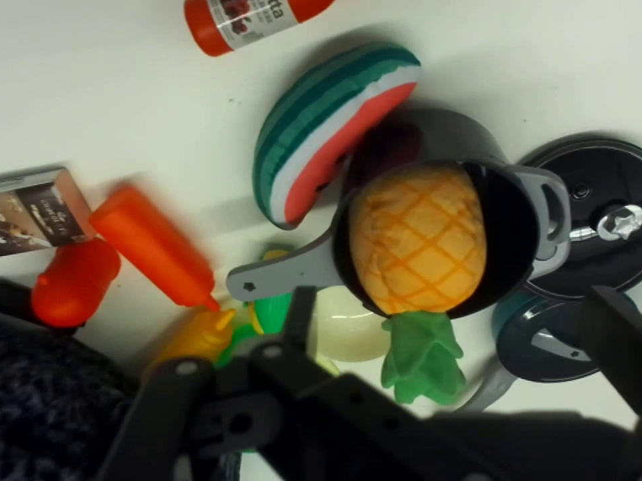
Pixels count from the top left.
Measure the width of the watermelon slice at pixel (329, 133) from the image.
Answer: It measures about 1.9 in.
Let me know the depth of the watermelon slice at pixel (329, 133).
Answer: 10.5 in.
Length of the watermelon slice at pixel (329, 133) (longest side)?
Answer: Roughly 4.7 in at its longest.
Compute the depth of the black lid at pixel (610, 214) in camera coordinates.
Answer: It's 12.6 in away.
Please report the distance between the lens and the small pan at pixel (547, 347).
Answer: Somewhere near 15.8 in.
